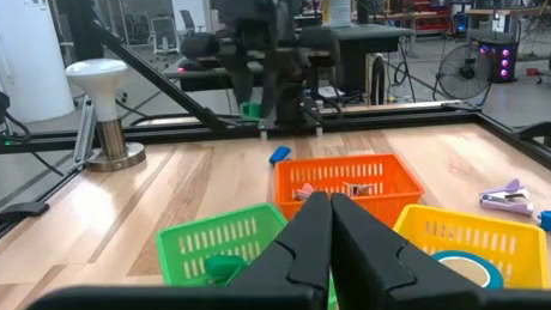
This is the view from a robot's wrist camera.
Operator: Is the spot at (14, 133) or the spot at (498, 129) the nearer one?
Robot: The spot at (498, 129).
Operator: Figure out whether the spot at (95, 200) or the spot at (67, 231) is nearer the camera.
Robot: The spot at (67, 231).
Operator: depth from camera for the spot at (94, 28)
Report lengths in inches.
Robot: 27.0 inches.
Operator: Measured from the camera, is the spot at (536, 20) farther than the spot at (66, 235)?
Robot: Yes.
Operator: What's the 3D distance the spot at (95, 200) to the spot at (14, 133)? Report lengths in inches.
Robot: 15.8 inches.
